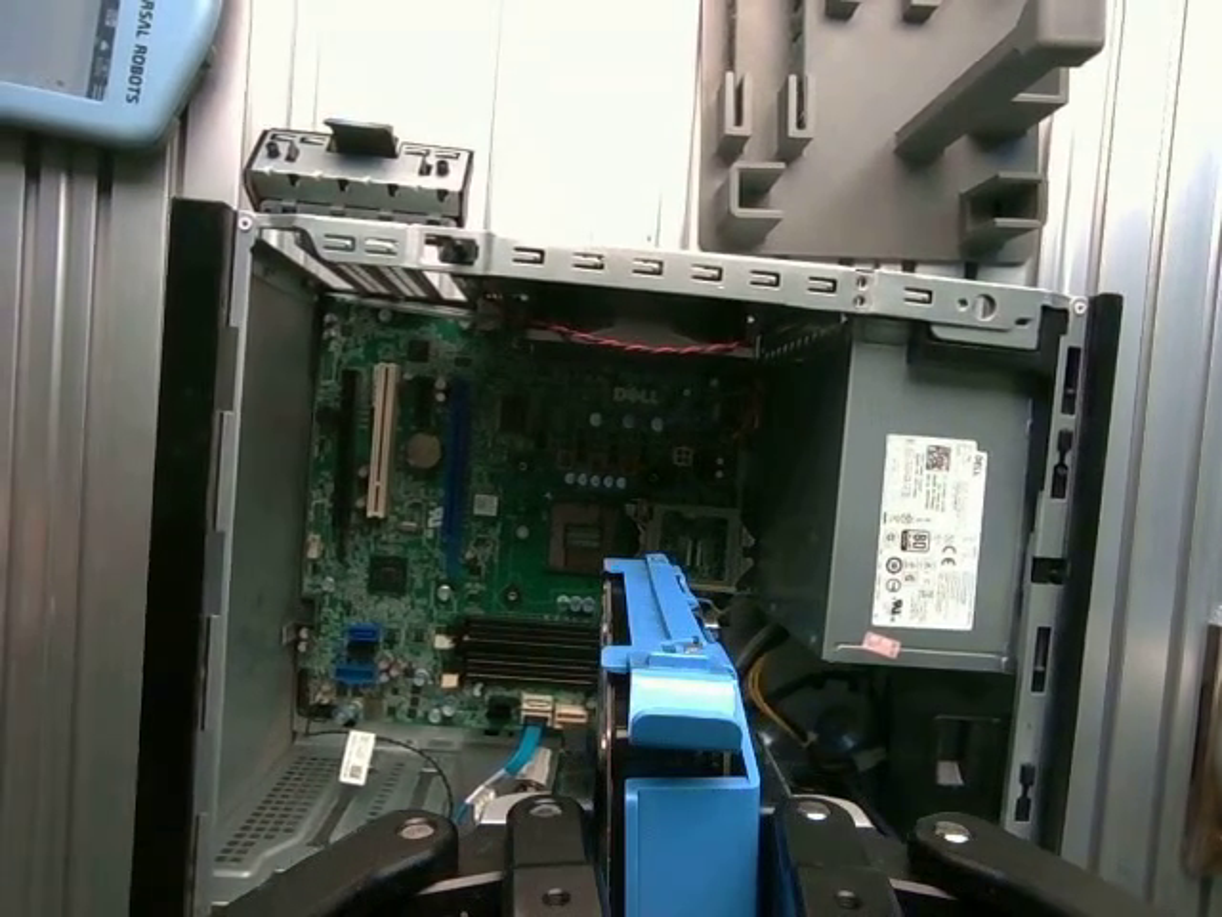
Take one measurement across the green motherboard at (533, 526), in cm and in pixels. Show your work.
Actual size ≈ 24.5 cm
Edge pixels: (309, 505), (745, 547)
Apparent size = √((745 - 309)² + (547 - 505)²) = 438 px
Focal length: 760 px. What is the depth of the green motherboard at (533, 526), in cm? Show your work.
Distance from the camera = focal length × actual size / apparent size = 760 × 24.5 / 438 = 42.5 cm
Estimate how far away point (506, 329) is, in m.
0.425
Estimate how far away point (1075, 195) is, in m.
0.462
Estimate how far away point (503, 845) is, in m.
0.108
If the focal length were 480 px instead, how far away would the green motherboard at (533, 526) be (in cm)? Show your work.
Distance from the camera = focal length × actual size / apparent size = 480 × 24.5 / 438 = 26.8 cm
